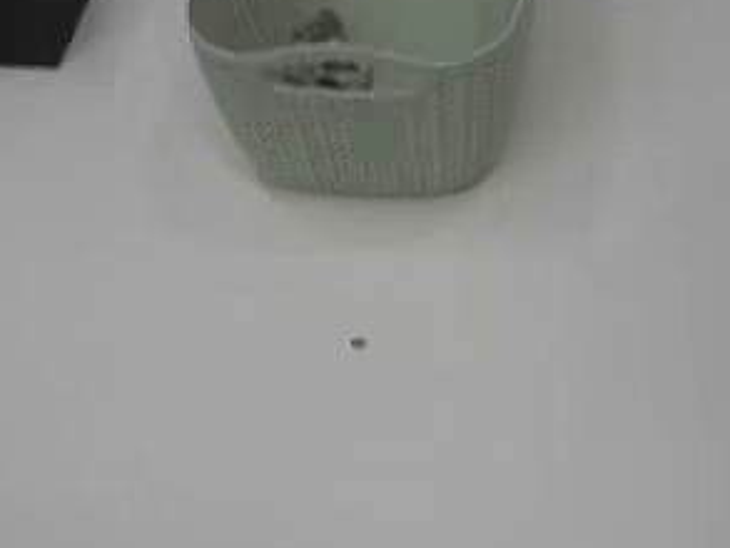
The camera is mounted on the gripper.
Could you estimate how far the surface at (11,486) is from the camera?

Its depth is about 19.9in.

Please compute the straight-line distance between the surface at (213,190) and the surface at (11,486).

The distance is about 6.9in.

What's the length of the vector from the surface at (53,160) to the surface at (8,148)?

The distance is about 1.1in.

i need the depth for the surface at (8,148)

Looks like 25.1in.

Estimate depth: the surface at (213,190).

23.7in from the camera.

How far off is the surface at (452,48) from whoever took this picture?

Approximately 25.6in.

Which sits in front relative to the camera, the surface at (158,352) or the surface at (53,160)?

The surface at (158,352) sits closer.

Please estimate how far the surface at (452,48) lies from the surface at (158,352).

My estimate is 9.1in.

